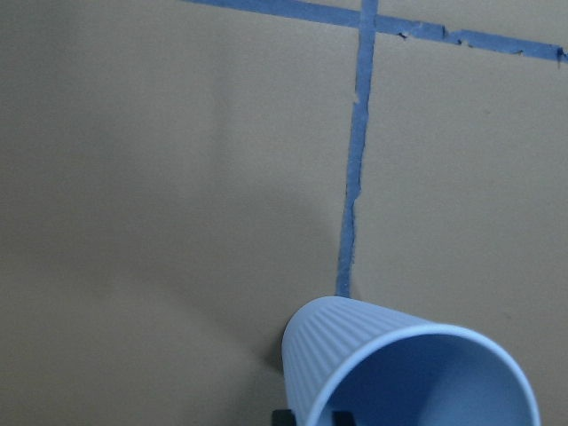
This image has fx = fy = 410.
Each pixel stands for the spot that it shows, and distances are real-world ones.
Query: Kindly provide the distance between the spot at pixel (x=39, y=24) and the spot at pixel (x=334, y=45). Tell me briefly.
Result: Best guess: 15.4cm.
Query: Kindly provide the distance between the spot at pixel (x=85, y=120) and the spot at pixel (x=540, y=31). Tell me briefly.
Result: Best guess: 27.0cm.
Query: Kindly provide the distance between the spot at pixel (x=7, y=231) and the spot at pixel (x=206, y=27). Tell me briefly.
Result: Best guess: 14.7cm.
